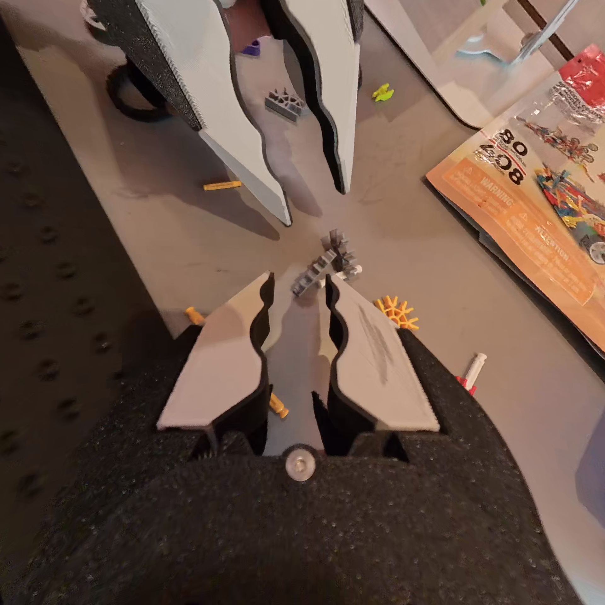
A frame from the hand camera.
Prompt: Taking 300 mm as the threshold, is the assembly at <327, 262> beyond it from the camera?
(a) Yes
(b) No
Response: (b)

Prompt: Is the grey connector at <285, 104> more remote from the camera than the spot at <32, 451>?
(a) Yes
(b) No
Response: (a)

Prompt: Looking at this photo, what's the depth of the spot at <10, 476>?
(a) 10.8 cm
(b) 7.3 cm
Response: (a)

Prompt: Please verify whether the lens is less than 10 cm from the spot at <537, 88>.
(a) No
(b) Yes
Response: (a)

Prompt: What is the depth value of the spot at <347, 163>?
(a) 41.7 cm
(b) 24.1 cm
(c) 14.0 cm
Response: (c)

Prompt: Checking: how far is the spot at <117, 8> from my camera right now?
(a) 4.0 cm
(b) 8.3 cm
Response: (b)

